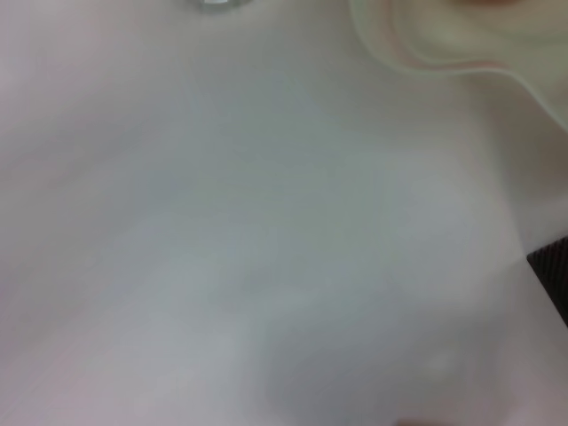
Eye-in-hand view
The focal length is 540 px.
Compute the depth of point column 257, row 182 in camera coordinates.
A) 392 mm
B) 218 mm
B)
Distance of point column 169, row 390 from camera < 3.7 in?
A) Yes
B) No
B)
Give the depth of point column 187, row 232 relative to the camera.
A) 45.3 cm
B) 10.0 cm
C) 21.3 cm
C)
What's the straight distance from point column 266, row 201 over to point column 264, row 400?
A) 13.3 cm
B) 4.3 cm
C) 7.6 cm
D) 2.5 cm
C)
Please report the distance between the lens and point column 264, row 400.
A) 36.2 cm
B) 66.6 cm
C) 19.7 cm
C)
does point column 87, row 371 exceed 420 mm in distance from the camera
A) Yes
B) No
B)
